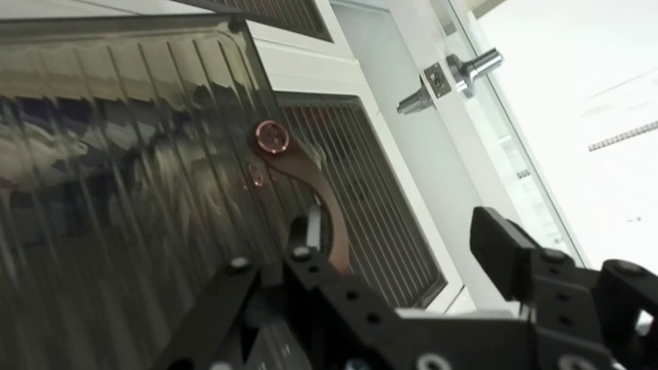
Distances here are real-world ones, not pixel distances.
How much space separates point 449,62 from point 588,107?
8.403 feet

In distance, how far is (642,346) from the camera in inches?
4.49

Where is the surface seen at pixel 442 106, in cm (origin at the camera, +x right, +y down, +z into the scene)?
(19.6, -13.6, 65.2)

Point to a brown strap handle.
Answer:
[318, 187]

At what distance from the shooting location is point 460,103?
0.640 m

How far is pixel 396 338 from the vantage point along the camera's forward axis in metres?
0.079

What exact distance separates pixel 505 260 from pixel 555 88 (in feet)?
10.562

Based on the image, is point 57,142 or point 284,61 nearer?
point 57,142

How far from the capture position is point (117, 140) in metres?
0.200

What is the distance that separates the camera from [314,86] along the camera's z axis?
0.345 metres

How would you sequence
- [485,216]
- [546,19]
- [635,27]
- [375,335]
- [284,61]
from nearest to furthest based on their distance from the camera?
[375,335] < [485,216] < [284,61] < [635,27] < [546,19]

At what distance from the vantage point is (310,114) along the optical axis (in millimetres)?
327

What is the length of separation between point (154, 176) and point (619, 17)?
323.6 centimetres

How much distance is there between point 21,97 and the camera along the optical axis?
174 mm

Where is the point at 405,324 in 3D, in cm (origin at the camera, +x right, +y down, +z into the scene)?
(1.7, 3.1, 8.5)

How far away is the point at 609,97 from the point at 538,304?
311.0 centimetres

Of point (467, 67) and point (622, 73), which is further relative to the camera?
point (622, 73)

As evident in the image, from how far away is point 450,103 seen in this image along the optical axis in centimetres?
64.7
